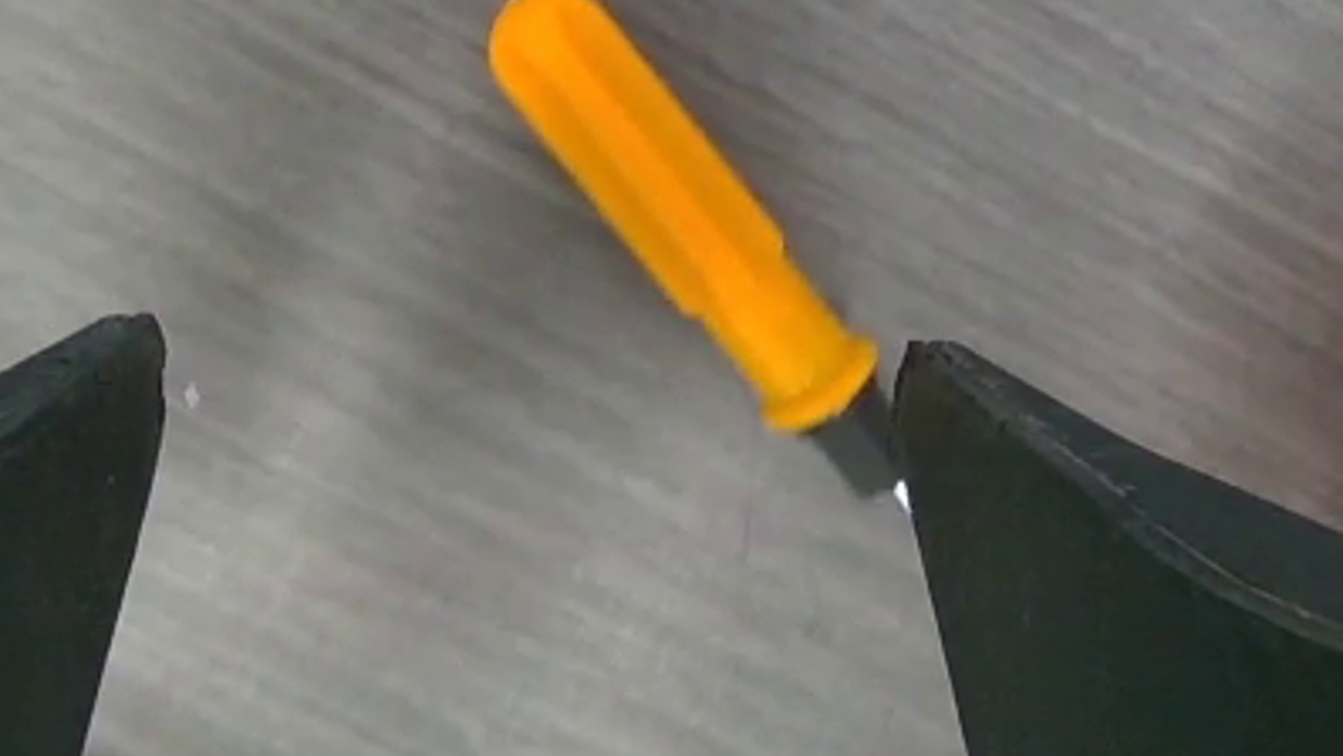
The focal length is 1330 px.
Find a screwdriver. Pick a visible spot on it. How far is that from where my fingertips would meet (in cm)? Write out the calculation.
Where the fingertips would meet: at (523, 351), depth ≈ 14.9 cm
Screwdriver: at (578, 75), depth ≈ 18.2 cm
Forward = object depth − fingertip depth = 18.2 − 14.9 = 3.3 cm
Right of the fingertips ≈ 0.7 cm
Down from the fingertips ≈ -3.4 cm
Distance = √(forward² + right² + down²) = √(3.3² + 0.7² + (-3.4)²) = 4.8 cm
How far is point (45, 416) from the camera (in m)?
0.114
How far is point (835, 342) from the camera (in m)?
0.190
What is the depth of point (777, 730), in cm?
21.2
